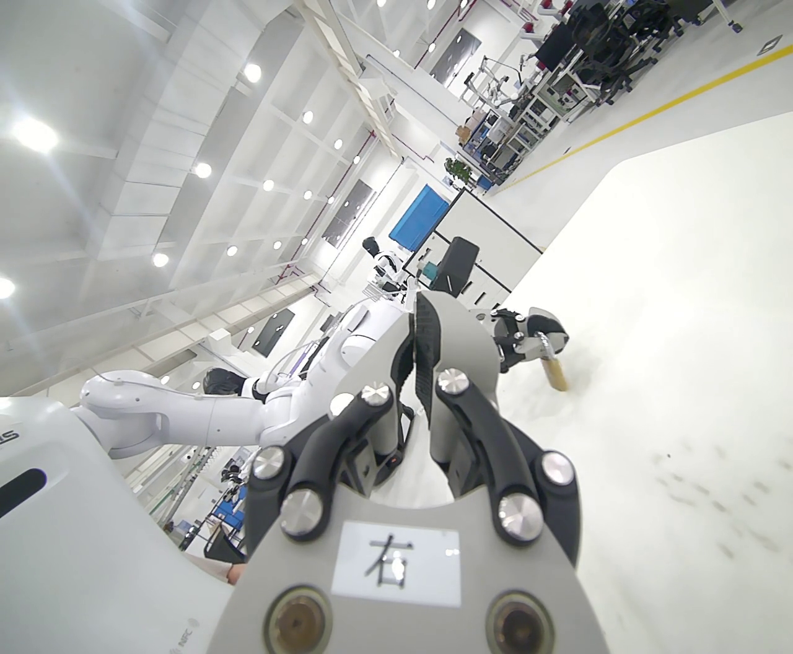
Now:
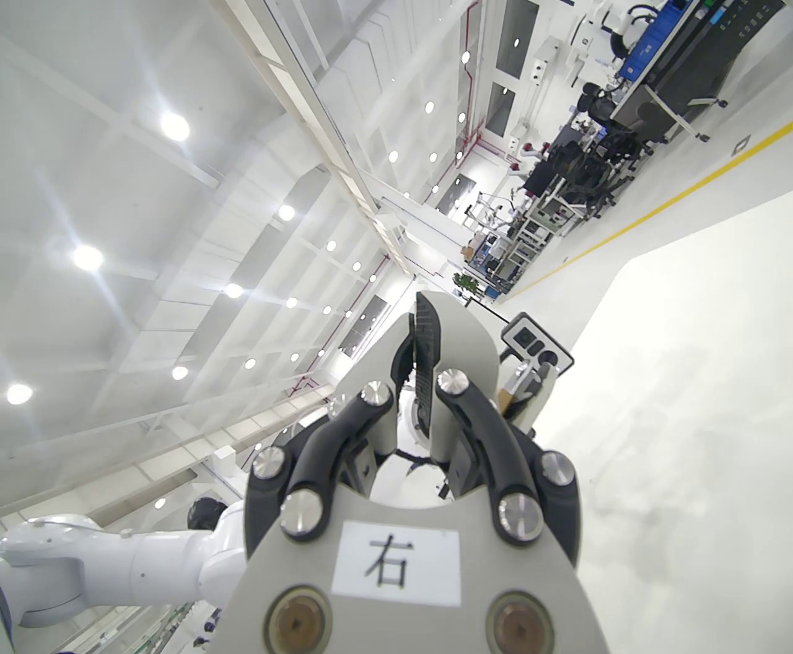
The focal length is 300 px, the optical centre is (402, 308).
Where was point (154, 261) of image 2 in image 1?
[111, 135]
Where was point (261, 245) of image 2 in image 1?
[229, 114]
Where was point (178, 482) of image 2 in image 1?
[179, 361]
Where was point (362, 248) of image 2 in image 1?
[344, 122]
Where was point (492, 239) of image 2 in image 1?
[492, 119]
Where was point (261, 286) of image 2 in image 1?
[232, 165]
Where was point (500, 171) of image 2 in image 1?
[511, 29]
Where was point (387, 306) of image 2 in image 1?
[372, 193]
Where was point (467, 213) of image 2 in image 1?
[467, 83]
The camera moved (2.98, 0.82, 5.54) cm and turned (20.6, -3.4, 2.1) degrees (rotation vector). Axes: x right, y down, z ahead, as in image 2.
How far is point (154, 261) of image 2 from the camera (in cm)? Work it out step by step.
In image 1: (111, 135)
Lens distortion: too large to triangulate
Depth: about 257.4 cm
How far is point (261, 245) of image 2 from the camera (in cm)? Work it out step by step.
In image 1: (229, 114)
Lens distortion: too large to triangulate
Depth: about 349.1 cm
